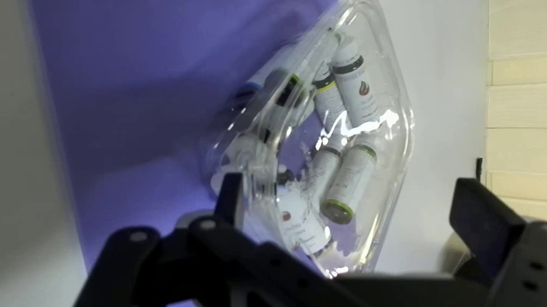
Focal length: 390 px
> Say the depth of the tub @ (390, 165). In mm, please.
Seen from the camera, the tub @ (390, 165) lies at a depth of 322 mm.
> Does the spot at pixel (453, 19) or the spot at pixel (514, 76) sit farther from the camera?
Ranking the spot at pixel (453, 19) and the spot at pixel (514, 76) by depth, the farther comes out as the spot at pixel (514, 76).
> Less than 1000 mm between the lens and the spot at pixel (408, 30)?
Yep.
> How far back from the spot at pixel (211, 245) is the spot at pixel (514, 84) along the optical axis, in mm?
The spot at pixel (514, 84) sits deeper in the scene than the spot at pixel (211, 245), by 3737 mm.
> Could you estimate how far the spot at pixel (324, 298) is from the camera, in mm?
The spot at pixel (324, 298) is at a depth of 80 mm.
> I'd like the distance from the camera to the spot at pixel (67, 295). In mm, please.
The camera sees the spot at pixel (67, 295) at a depth of 180 mm.
